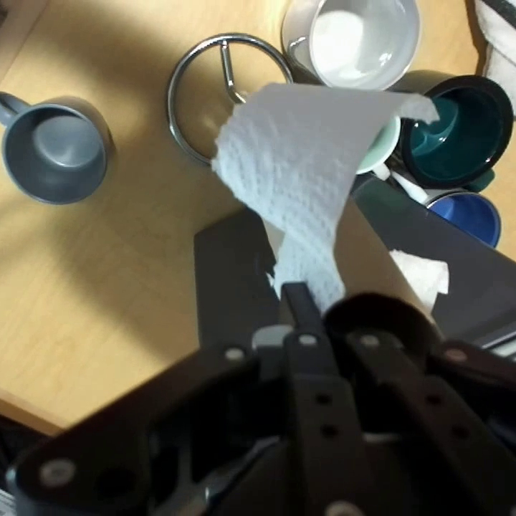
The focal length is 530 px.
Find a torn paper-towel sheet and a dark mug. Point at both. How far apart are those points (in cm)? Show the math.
Torn paper-towel sheet: pixel (261, 163), depth ≈ 18.4 cm
Dark mug: pixel (450, 149), depth ≈ 54.4 cm
Difference in the image plane ≈ 24.3 cm
Depth difference = 54.4 - 18.4 = 36.0 cm
Distance = √(difference in the image plane² + depth difference²) = √(24.3² + 36.0²) = 43.4 cm
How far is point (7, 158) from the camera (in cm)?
44.9
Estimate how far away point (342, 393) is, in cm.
9.9
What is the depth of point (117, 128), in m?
0.54
